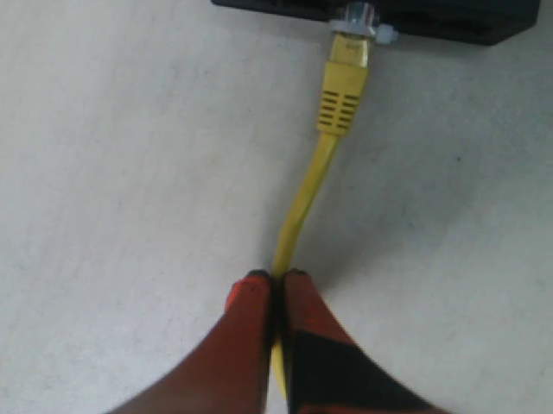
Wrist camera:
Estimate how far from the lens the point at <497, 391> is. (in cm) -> 13.2 cm, roughly.
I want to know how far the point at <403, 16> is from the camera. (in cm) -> Estimated at 10.7 cm.
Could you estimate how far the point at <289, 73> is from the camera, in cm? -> 12.5 cm, roughly.
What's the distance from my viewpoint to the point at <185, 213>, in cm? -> Around 13.0 cm.
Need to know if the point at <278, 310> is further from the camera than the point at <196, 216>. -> no
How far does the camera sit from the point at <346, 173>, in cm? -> It's roughly 12.7 cm from the lens.
